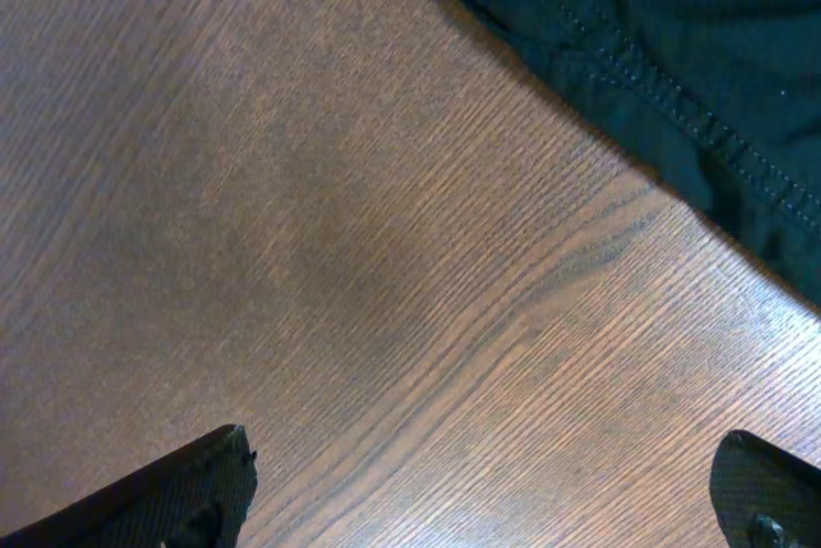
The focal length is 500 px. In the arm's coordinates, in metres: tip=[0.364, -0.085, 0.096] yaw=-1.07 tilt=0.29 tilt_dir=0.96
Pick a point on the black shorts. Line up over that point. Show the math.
Black shorts: at (791, 122)
Going straight down, the gripper lands at: (517, 314)
Gap right in the picture: about 0.095 m
Gap up in the picture: about 0.074 m
Picture right, in the arm's axes = (cos(yaw), sin(yaw)) = (cos(-1.07), sin(-1.07)) = (0.480, -0.877)
Picture up, in the arm's axes = (-sin(yaw), cos(yaw)) = (0.877, 0.480)
Move = gap right * picture right + gap up * picture up = 0.095 * (0.480, -0.877) + 0.074 * (0.877, 0.480) = (0.110, -0.048) m
Goal = tip + move = (0.364, -0.085) + (0.110, -0.048) = (0.474, -0.133) m
Distance to move = sqrt(0.110^2 + (-0.048)^2) = 0.120 m
Lined up before the move (within 0.02 m)? 0.120 >= 0.02, so no
